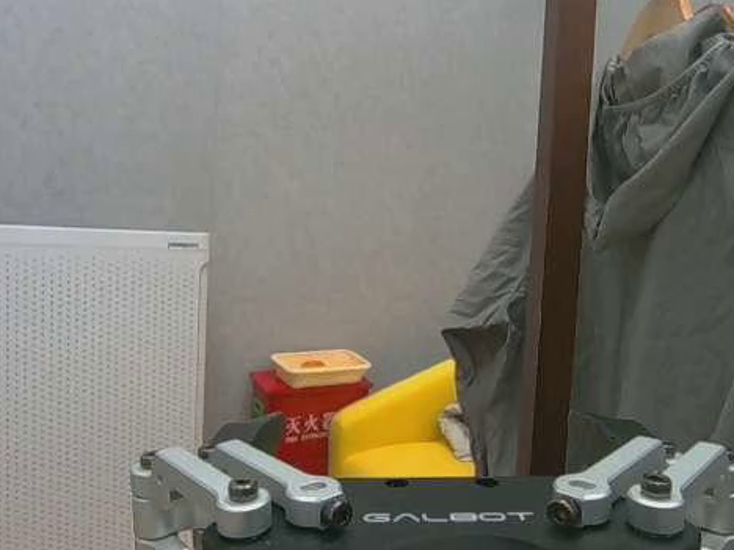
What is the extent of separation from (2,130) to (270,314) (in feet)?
2.878

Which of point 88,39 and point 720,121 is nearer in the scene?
point 720,121

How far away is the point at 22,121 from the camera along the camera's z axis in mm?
1638

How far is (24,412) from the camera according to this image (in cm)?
136.5

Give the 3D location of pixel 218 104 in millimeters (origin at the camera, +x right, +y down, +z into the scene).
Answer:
(-434, -502, 1847)

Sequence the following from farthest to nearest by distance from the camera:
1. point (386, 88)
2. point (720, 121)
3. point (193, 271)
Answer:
1. point (386, 88)
2. point (193, 271)
3. point (720, 121)

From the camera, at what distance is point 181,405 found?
152.2 centimetres

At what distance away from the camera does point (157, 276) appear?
1.467 m

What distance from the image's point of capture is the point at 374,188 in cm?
210.1

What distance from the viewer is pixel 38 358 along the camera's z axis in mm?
1367

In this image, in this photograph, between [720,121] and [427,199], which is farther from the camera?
[427,199]

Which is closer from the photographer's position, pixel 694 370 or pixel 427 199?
pixel 694 370

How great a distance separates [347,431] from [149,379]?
23.52 inches

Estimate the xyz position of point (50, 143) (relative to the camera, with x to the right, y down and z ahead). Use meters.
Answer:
(-0.832, -0.347, 1.670)

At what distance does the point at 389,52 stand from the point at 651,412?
6.036 feet

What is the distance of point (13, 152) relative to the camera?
163.6cm

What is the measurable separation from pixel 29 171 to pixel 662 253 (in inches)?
65.16

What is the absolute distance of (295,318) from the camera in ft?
6.650

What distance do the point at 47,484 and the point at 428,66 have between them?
167.8 centimetres

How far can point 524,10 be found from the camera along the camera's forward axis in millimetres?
2284

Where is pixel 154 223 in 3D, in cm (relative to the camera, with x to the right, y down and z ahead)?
(-60.1, -14.6, 178.8)

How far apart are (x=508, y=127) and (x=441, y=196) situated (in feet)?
1.288

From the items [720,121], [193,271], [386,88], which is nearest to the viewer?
[720,121]
